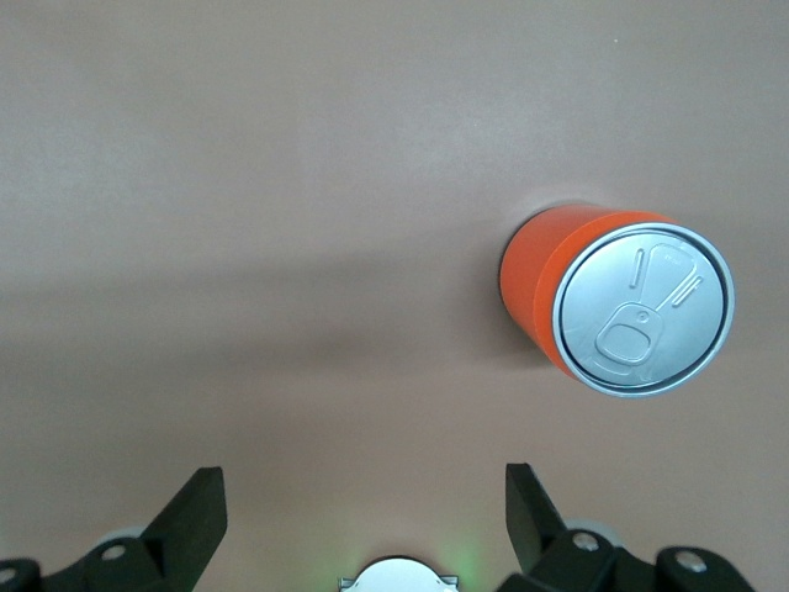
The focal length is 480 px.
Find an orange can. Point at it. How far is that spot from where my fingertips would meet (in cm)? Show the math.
Where the fingertips would meet: at (366, 471), depth ≈ 16.4 cm
Orange can: at (620, 292), depth ≈ 46.2 cm
Forward = object depth − fingertip depth = 46.2 − 16.4 = 29.8 cm
Right of the fingertips ≈ 22.8 cm
Down from the fingertips ≈ -6.5 cm
Distance = √(forward² + right² + down²) = √(29.8² + 22.8² + (-6.5)²) = 38.1 cm
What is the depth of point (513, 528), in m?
0.141
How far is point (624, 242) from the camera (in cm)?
45.3
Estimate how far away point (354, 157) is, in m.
0.605
